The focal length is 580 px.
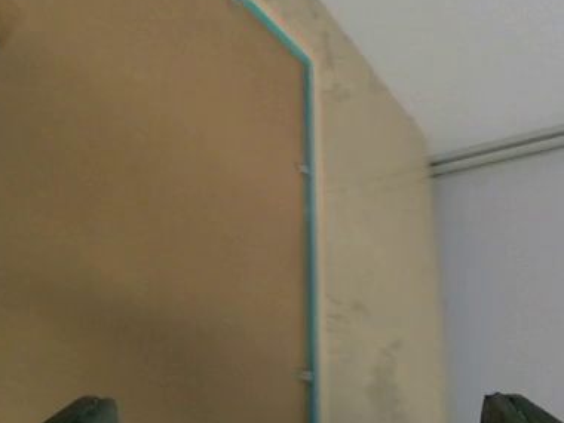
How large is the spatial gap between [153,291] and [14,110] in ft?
0.404

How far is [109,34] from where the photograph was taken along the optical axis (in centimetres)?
34.9

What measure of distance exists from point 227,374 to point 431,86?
55.0 cm

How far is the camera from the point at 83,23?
0.333m

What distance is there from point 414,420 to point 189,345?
1.307 ft

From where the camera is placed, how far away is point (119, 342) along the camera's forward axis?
308mm

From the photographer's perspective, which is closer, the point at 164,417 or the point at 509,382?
the point at 164,417

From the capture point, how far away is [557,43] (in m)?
0.696

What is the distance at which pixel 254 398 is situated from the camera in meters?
0.398

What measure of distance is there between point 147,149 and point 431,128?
2.036 feet

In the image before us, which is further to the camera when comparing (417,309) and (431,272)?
(431,272)

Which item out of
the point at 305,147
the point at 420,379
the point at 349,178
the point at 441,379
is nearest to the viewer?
the point at 305,147

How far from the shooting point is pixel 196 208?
38.6 centimetres

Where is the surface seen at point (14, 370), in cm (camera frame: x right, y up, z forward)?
(-11.8, -7.0, 25.5)

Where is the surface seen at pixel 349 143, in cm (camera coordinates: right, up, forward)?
(7.6, 7.6, 64.8)

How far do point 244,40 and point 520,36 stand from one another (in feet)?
1.252

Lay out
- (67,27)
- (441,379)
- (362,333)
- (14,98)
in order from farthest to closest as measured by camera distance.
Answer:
(441,379) → (362,333) → (67,27) → (14,98)

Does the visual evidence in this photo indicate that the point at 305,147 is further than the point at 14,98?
Yes

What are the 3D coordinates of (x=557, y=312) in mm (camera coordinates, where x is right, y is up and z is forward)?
(376, -138, 778)

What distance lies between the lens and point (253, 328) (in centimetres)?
41.2

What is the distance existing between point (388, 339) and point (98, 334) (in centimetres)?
40.7

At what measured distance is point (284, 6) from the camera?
575 millimetres

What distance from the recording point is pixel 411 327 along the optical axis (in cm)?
70.1
